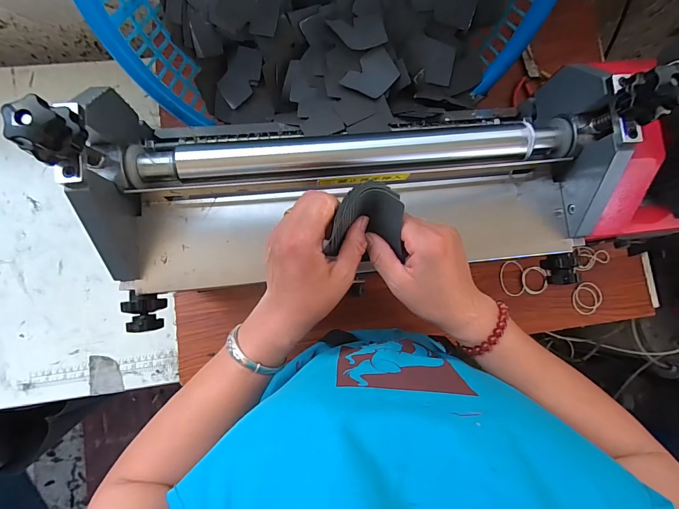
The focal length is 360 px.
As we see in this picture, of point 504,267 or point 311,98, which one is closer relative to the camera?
point 311,98

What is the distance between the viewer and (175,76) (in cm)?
48.6

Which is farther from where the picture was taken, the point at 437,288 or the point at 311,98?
the point at 311,98

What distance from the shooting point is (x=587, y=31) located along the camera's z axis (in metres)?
0.630

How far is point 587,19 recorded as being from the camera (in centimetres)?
63.0

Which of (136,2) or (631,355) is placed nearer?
(136,2)

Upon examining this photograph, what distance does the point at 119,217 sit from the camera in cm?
35.9

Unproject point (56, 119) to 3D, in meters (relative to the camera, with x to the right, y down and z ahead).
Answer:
(-0.211, -0.100, 0.264)

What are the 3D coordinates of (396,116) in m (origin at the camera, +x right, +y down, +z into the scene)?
(0.077, -0.187, 0.481)

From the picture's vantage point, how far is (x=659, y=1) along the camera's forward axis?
79.3cm

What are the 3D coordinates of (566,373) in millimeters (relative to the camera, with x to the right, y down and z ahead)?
(206, 107, 322)

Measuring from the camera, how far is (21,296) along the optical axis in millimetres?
551

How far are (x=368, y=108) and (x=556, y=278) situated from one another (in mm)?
323

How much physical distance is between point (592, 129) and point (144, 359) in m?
0.675

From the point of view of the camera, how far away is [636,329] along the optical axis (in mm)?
1015

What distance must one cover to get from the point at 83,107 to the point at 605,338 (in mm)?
1342

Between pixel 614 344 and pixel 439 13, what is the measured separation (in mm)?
1075

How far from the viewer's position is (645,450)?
29.3cm

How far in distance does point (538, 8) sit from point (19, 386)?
889 millimetres

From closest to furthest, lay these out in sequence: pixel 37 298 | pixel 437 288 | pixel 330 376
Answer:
1. pixel 330 376
2. pixel 437 288
3. pixel 37 298

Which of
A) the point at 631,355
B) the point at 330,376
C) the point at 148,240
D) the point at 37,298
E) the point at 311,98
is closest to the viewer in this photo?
the point at 330,376

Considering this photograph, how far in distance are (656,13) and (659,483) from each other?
1046 millimetres

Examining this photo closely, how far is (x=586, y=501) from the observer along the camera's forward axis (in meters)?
0.181
